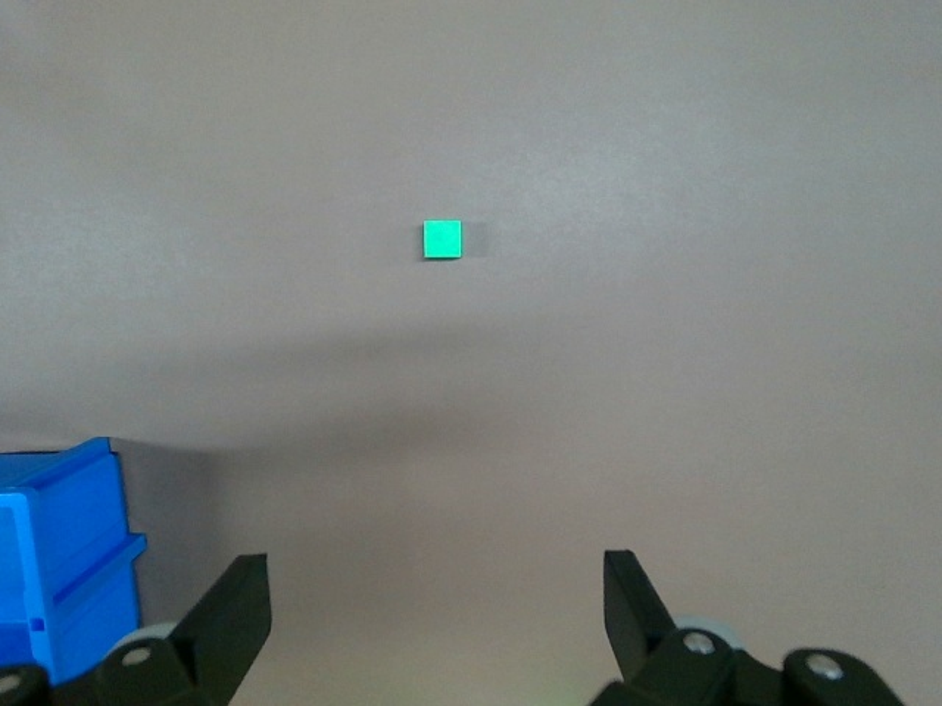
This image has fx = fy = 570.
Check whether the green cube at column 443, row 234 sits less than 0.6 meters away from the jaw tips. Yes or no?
Yes

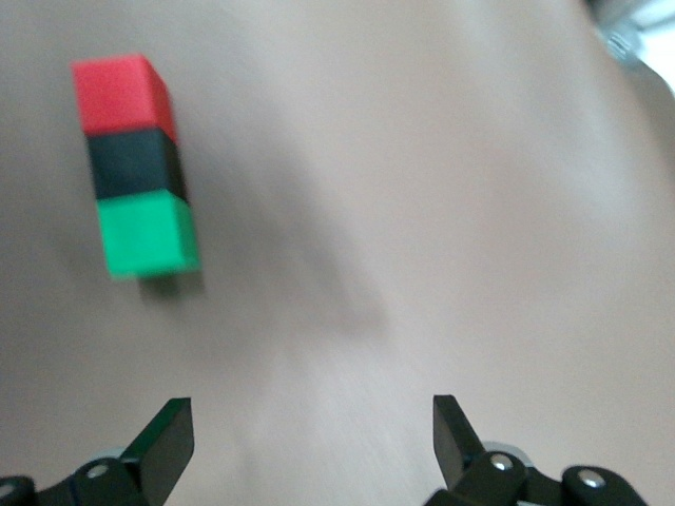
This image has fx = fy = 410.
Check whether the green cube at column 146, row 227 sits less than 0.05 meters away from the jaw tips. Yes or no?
No

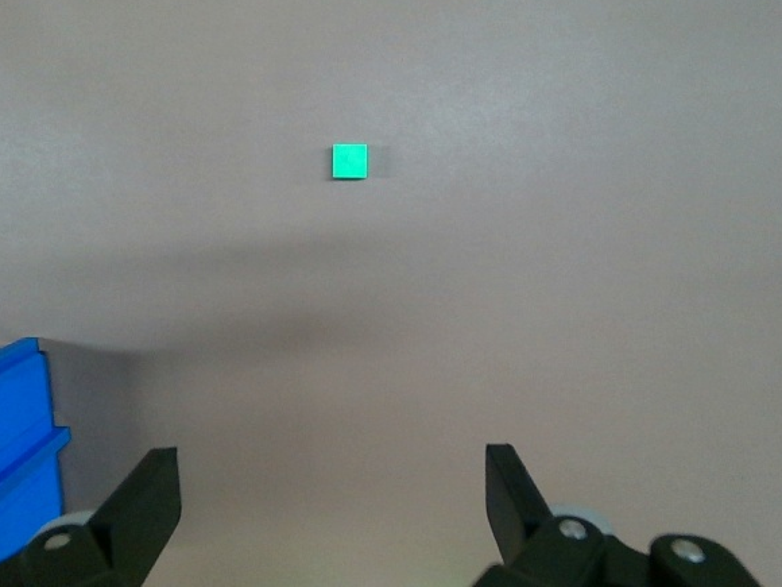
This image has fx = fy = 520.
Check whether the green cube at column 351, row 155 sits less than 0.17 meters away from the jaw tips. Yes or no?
No

